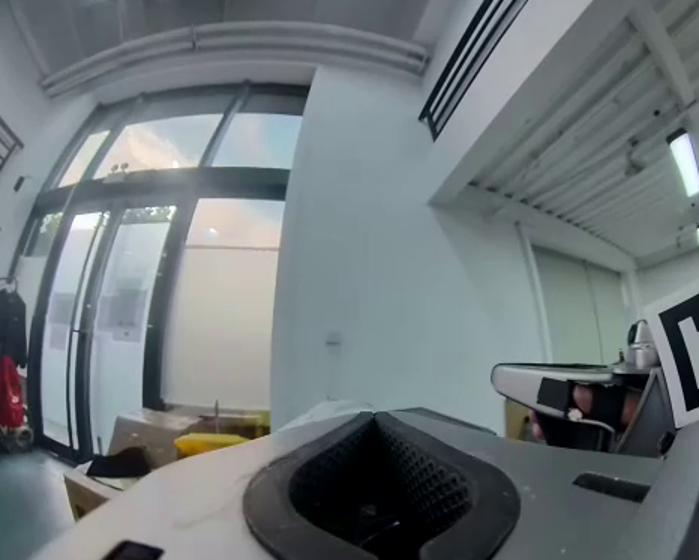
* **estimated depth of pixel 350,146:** 76.8 in.
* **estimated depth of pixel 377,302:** 59.6 in.
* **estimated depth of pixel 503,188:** 76.6 in.
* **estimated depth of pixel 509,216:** 80.6 in.
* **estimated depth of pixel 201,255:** 69.1 in.
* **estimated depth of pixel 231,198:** 78.1 in.
